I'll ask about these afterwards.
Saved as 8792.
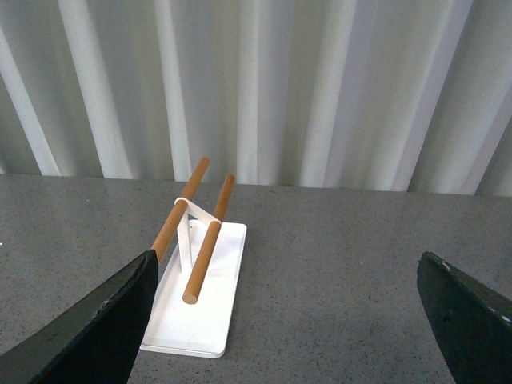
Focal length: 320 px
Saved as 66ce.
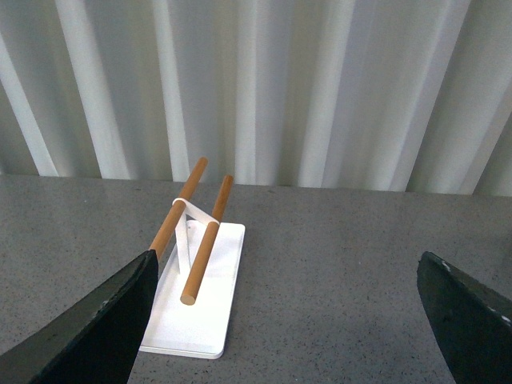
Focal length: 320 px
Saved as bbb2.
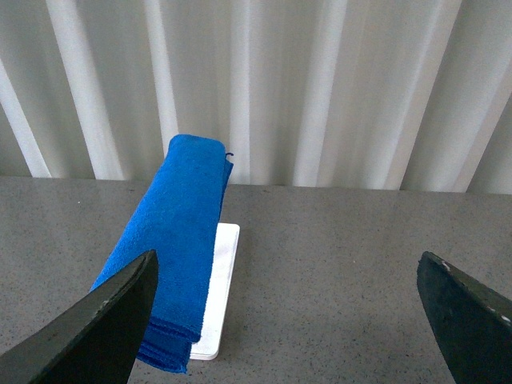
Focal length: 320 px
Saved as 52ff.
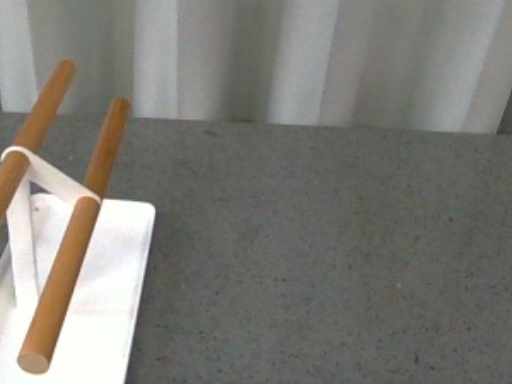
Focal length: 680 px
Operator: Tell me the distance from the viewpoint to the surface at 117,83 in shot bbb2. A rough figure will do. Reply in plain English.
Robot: Looking through the camera, the surface at 117,83 in shot bbb2 is about 60 centimeters away.
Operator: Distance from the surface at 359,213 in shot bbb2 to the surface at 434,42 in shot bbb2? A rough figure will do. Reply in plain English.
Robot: The distance of the surface at 434,42 in shot bbb2 from the surface at 359,213 in shot bbb2 is about 32 centimeters.
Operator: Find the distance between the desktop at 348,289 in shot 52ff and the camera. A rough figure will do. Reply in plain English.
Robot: The camera depth at the desktop at 348,289 in shot 52ff is 52 centimeters.
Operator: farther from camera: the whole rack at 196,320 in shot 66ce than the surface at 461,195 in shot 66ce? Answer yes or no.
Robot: no
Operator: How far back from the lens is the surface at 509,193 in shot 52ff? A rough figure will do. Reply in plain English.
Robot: The surface at 509,193 in shot 52ff lies at roughly 65 centimeters from the camera.
